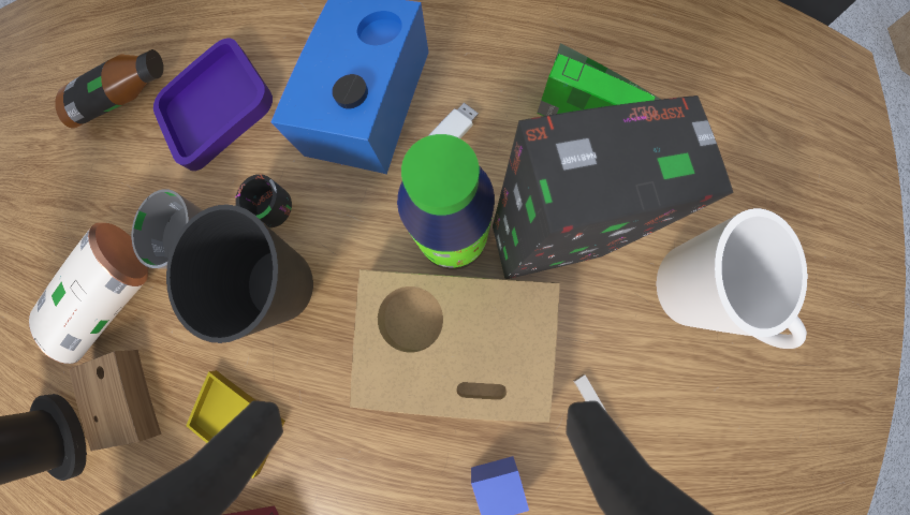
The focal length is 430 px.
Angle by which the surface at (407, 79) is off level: 90 degrees
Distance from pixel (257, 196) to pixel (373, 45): 5.6 in
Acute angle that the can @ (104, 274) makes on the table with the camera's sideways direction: 39 degrees
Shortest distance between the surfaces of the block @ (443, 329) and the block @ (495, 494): 1.3 in
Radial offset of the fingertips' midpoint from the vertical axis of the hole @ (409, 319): 1.4 in
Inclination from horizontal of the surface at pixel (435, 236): 69 degrees
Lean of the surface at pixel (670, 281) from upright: 4 degrees
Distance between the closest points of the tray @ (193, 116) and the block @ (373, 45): 1.9 in
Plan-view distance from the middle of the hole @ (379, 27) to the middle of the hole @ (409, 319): 7.5 in
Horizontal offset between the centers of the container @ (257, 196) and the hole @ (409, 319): 5.5 in
